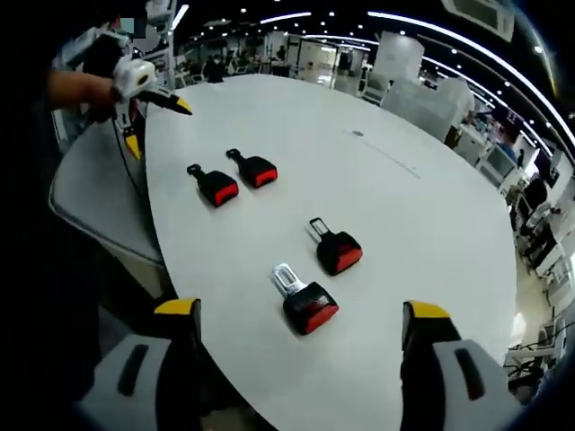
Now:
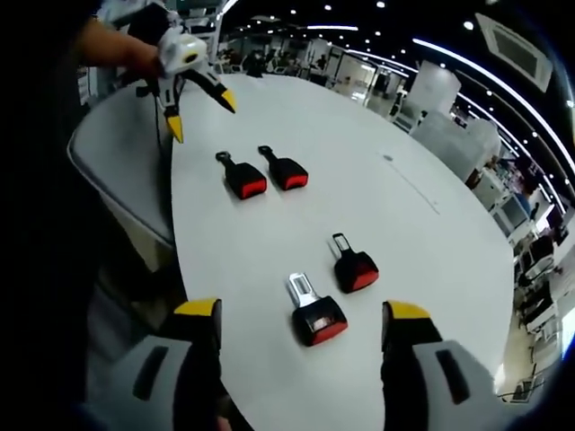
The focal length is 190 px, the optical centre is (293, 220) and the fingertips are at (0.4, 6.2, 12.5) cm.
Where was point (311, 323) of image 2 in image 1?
[301, 312]
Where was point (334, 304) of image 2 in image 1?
[321, 289]
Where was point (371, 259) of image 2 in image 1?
[352, 238]
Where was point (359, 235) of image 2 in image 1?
[337, 216]
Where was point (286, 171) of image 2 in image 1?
[255, 169]
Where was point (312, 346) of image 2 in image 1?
[306, 334]
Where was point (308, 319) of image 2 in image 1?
[298, 308]
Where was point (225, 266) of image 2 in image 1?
[210, 271]
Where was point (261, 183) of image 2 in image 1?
[233, 187]
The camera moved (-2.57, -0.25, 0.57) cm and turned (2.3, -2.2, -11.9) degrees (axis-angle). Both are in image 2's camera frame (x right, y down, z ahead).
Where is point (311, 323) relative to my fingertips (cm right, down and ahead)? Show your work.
In image 1: (301, 312)
Lens distortion: too large to triangulate
Depth by eye ≈ 17.1 cm
Right of the camera ≈ 1.8 cm
Down from the camera ≈ 10.4 cm
From the fingertips = (right, down, depth) − fingertips = (1.8, 10.4, 17.1) − (0.4, 6.2, 12.5) = (1.4, 4.2, 4.6) cm
Between the fingers? no
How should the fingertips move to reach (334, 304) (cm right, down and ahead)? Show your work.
In image 1: (321, 289)
Lens distortion: too large to triangulate
Depth by eye ≈ 18.8 cm
Right of the camera ≈ 4.4 cm
Down from the camera ≈ 9.2 cm
From the fingertips = (right, down, depth) − fingertips = (4.4, 9.2, 18.8) − (0.4, 6.2, 12.5) = (4.0, 3.0, 6.3) cm
Between the fingers? no
